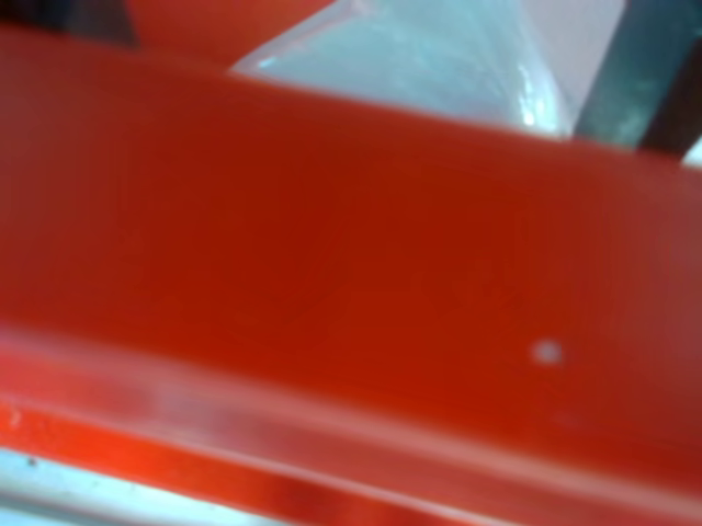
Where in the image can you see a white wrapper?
[439,65]

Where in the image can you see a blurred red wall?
(352, 285)

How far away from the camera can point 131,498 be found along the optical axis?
0.324 feet

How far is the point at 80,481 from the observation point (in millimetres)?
100
